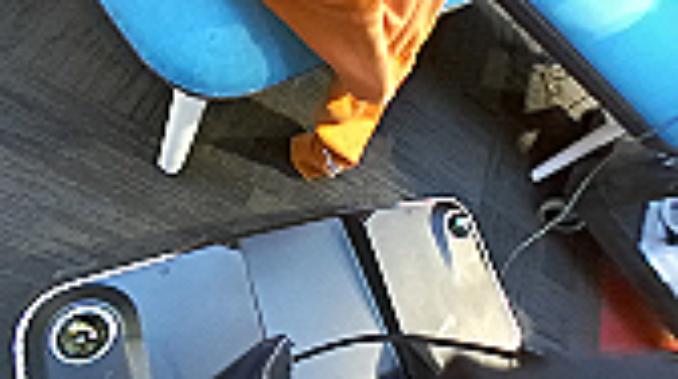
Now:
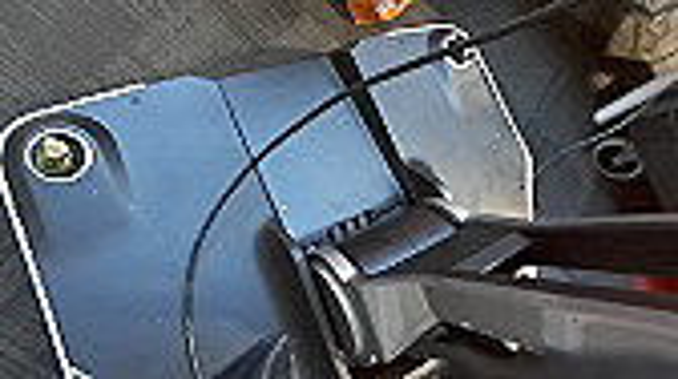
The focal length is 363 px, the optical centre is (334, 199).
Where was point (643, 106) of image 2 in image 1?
[571, 167]
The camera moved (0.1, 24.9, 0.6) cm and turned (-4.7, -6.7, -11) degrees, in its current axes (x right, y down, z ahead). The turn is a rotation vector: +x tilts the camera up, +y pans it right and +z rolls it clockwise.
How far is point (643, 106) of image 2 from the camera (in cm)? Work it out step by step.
Same point in image 1: (571, 167)
Lens distortion: small
With the camera's turn undone = (571, 167) rotated by (4.7, 6.7, 11) degrees = (643, 187)
Disparity in y = 187 - 106 = 81 px
Pixels from centre = 187 - 199 = -12 px
Depth = (focal length * move down - pixels from centre * move ahead) / disparity = (363 * 24.9 - (-12) * 0.6) / 81 = (9038.7 - (-7.2)) / 81 = 9045.9 / 81 = 111.7 cm
